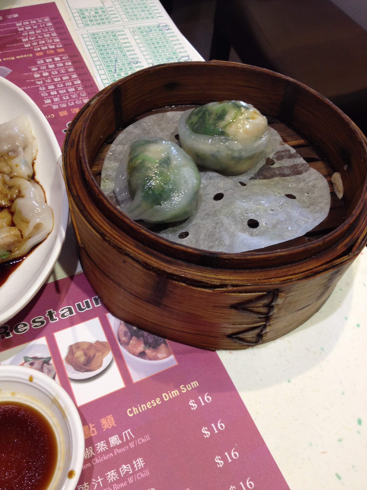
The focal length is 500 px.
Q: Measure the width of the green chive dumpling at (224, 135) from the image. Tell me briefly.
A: Around 0.052 m across.
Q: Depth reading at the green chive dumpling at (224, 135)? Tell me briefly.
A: 0.282 m or so.
